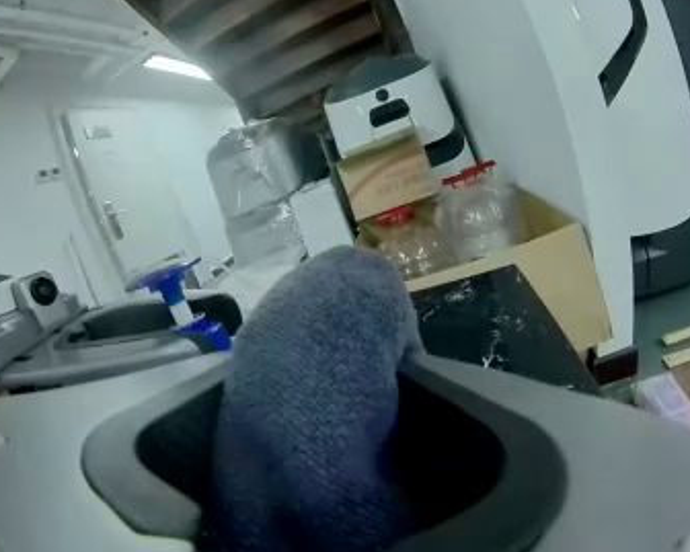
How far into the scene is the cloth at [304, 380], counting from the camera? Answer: Approximately 7.3 cm.
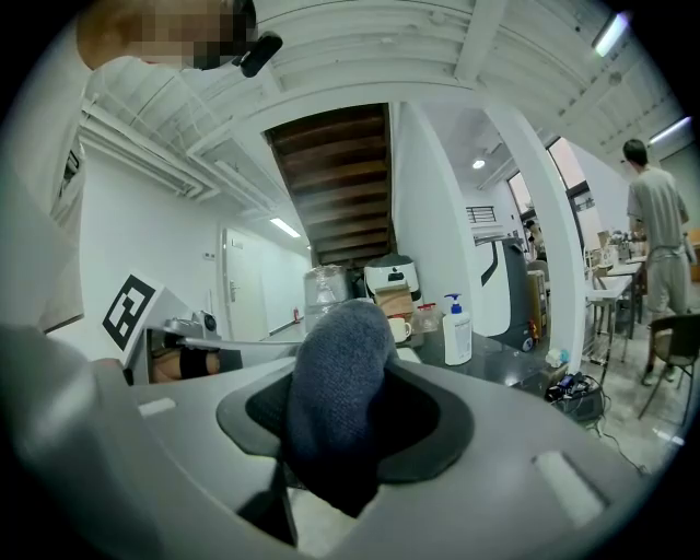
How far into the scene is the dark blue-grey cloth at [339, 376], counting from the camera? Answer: Approximately 6.7 cm.
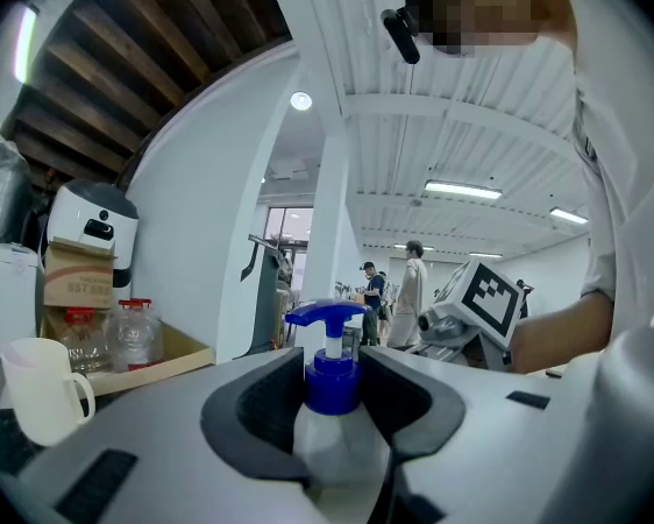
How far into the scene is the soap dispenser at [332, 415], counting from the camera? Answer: Approximately 7.9 cm.
